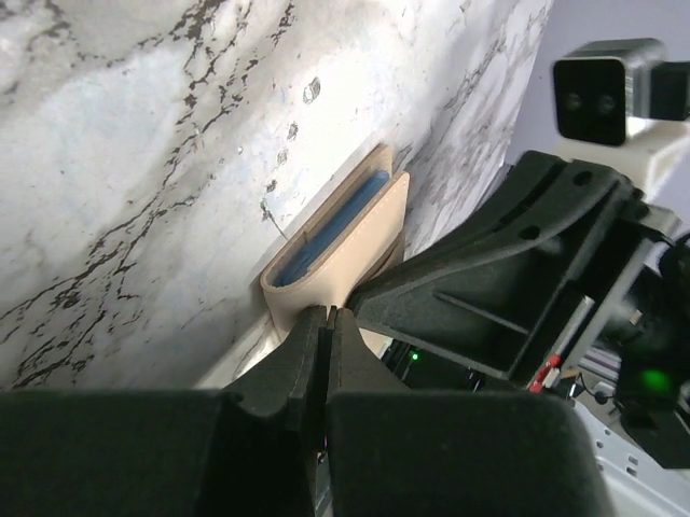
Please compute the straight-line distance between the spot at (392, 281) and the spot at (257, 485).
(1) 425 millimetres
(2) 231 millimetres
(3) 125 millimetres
3
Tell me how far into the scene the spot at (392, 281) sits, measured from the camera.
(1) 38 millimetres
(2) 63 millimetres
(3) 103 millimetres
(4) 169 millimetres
4
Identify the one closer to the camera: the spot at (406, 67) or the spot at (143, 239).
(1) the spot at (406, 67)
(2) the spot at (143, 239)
2
